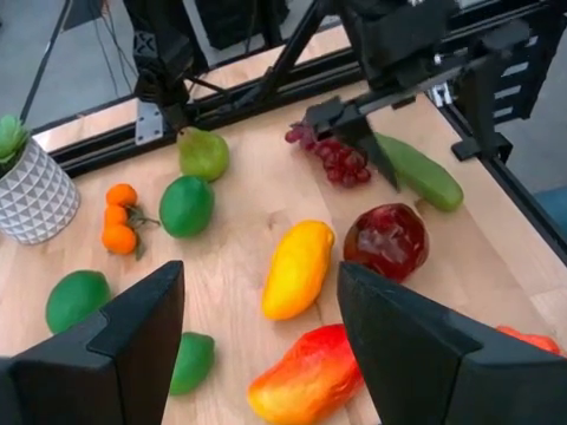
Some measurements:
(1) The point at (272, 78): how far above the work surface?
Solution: 4.9 cm
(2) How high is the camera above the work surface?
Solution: 38.5 cm
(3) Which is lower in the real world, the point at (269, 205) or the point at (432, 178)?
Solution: the point at (269, 205)
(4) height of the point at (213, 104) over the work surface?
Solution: 1.9 cm
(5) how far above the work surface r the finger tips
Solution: 28.8 cm
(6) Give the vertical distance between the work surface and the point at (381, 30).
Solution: 21.1 cm
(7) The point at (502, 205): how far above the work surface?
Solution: 0.0 cm
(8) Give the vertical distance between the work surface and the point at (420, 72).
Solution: 16.7 cm
